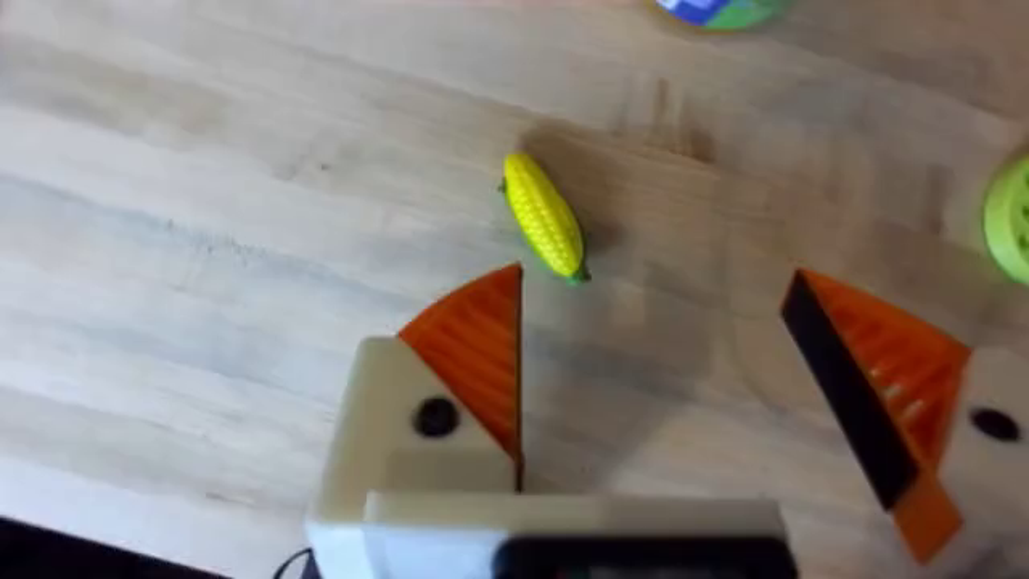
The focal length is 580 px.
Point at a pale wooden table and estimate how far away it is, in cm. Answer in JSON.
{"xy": [209, 242], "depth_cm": 39.6}
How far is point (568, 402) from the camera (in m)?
0.401
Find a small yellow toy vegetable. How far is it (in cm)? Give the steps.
Position in the image: (545, 216)
Edge pixels: (511, 153), (579, 280)
Size in pixels = √((579 − 511)² + (280 − 153)²) = 144 px
Physical size ≈ 9.6 cm
Depth = focal length × physical size / size in pixels = 580 × 9.6 / 144 = 38.7 cm
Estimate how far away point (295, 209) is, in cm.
39.9
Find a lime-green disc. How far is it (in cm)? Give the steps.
Position in the image: (1012, 221)
Edge pixels: (1005, 166), (1005, 272)
Size in pixels = 272 − 166 = 106 px
Physical size ≈ 7.8 cm
Depth = focal length × physical size / size in pixels = 580 × 7.8 / 106 = 42.7 cm
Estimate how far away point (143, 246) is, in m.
0.394
